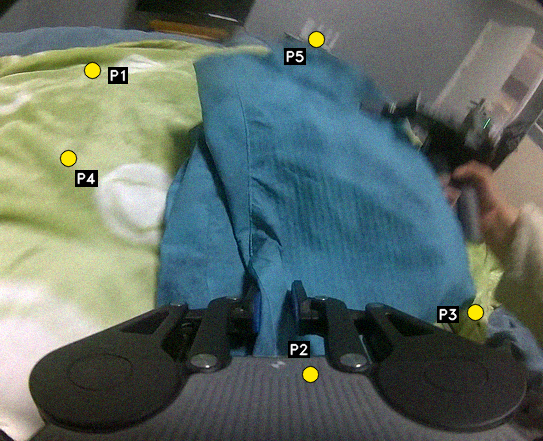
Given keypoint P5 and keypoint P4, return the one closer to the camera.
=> keypoint P4
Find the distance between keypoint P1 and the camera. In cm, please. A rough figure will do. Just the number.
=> 31
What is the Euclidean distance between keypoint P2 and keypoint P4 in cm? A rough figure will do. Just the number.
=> 32
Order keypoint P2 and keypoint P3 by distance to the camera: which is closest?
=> keypoint P2
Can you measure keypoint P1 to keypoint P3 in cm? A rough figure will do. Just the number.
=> 84
